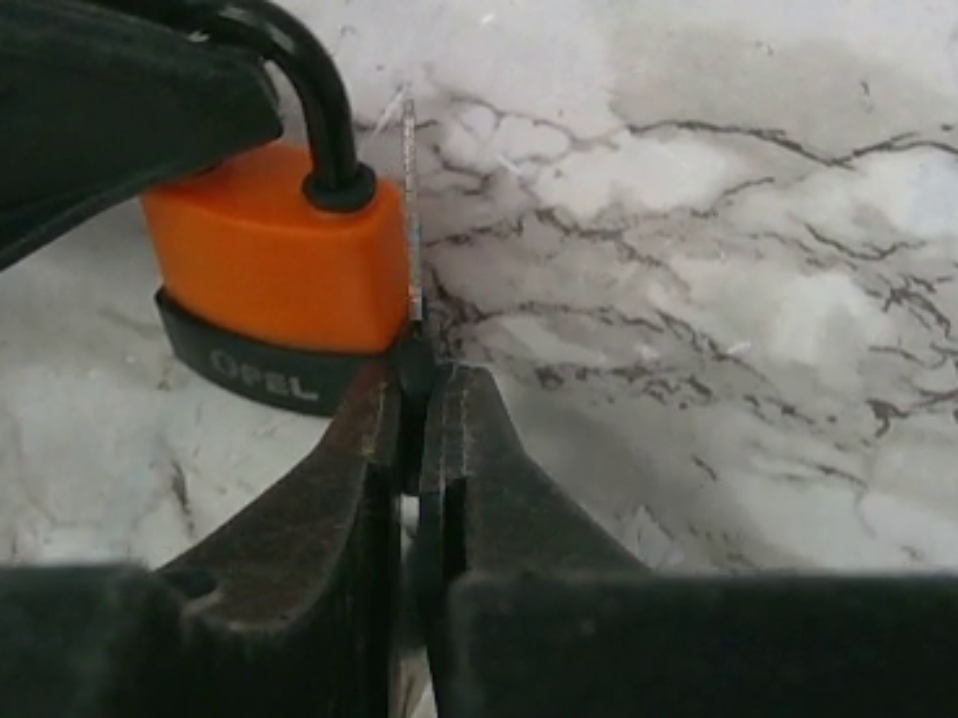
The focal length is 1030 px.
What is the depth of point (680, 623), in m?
0.033
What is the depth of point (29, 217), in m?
0.147
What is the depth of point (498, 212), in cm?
18.5
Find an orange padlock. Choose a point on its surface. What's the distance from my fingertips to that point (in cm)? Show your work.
Where the fingertips would meet: at (426, 385), depth ≈ 14.9 cm
Orange padlock: at (279, 256), depth ≈ 15.2 cm
Forward = object depth − fingertip depth = 15.2 − 14.9 = 0.3 cm
Right of the fingertips ≈ -2.2 cm
Down from the fingertips ≈ -1.9 cm
Total distance = √(forward² + right² + down²) = √(0.3² + (-2.2)² + (-1.9)²) = 2.9 cm
